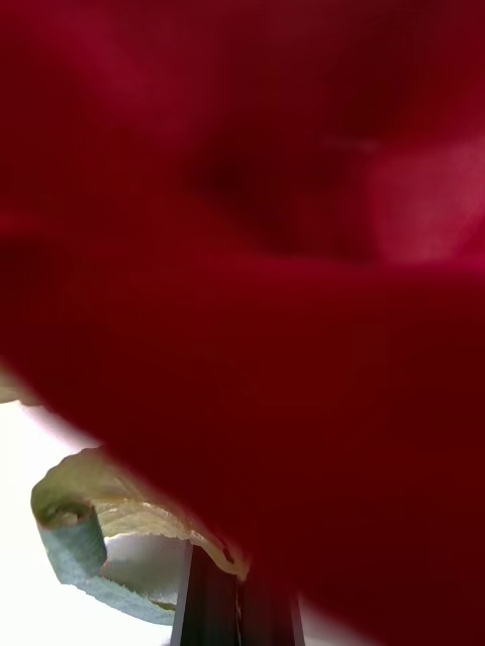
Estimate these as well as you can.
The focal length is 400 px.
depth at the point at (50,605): 11 cm
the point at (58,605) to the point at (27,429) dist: 6 cm
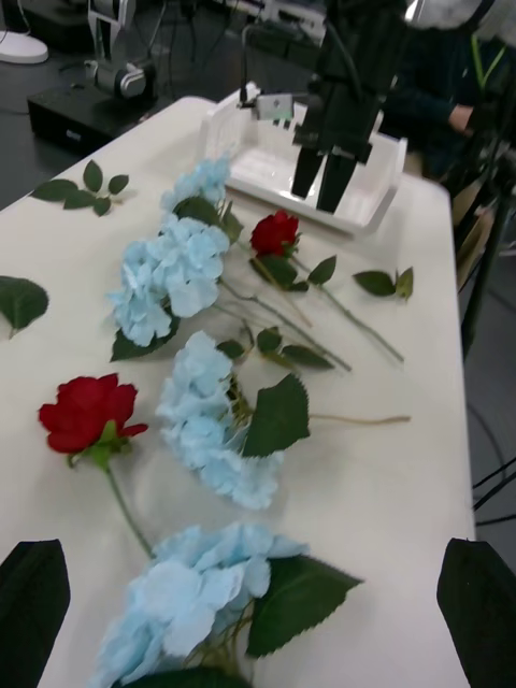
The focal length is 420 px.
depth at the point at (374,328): 64 cm
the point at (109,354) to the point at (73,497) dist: 17 cm
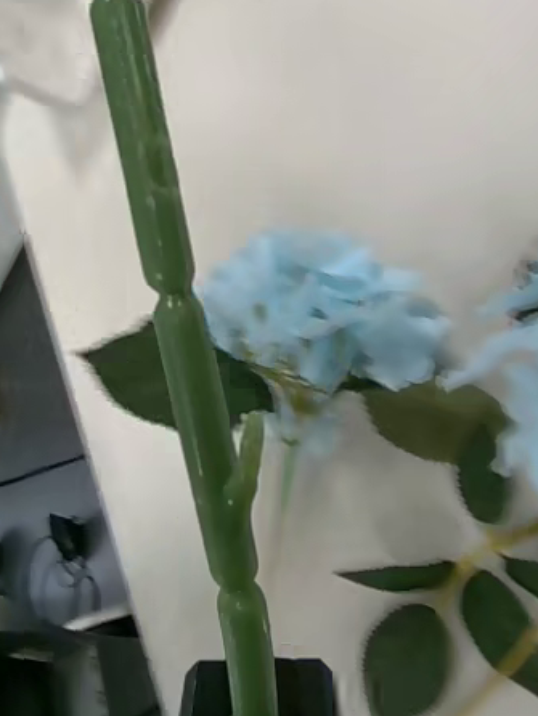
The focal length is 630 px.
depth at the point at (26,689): 62 cm
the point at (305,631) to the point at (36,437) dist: 249 cm
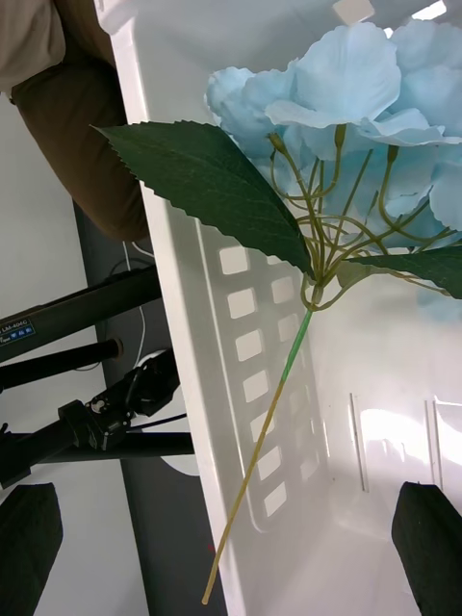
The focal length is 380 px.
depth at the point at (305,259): 16 cm
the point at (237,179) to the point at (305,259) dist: 4 cm
